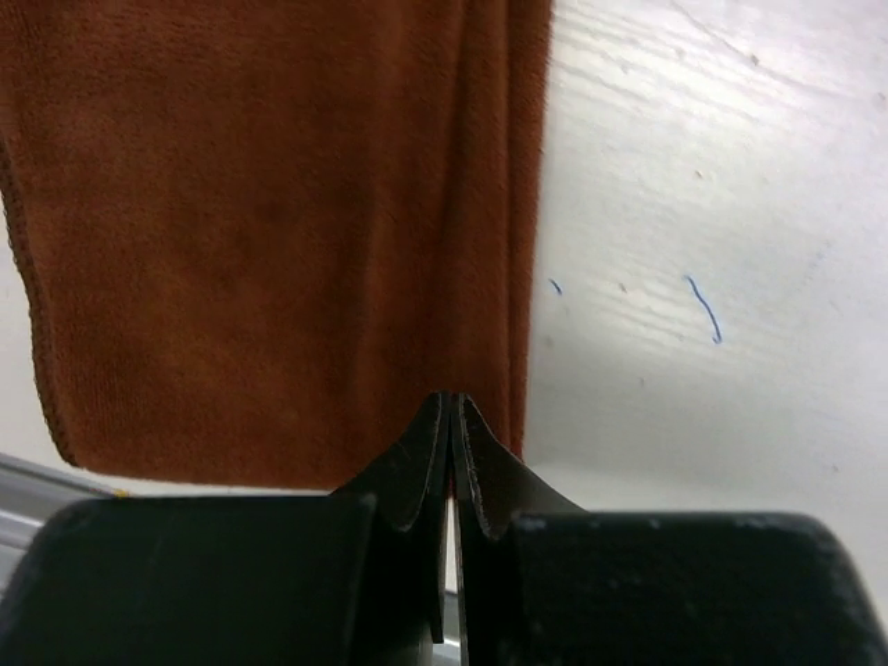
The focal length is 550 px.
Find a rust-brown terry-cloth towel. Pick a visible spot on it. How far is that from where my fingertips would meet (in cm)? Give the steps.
Where the fingertips would meet: at (450, 407), depth ≈ 14.9 cm
Rust-brown terry-cloth towel: at (272, 197), depth ≈ 15.7 cm
Ahead = object depth - fingertip depth = 15.7 - 14.9 = 0.8 cm
Right of the fingertips ≈ -5.1 cm
Down from the fingertips ≈ -6.0 cm
Straight-line distance = sqrt(ahead^2 + right^2 + down^2) = sqrt(0.8^2 + (-5.1)^2 + (-6.0)^2) = 7.9 cm
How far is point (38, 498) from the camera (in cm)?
21.4
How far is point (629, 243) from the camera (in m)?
0.158
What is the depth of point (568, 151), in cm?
15.0
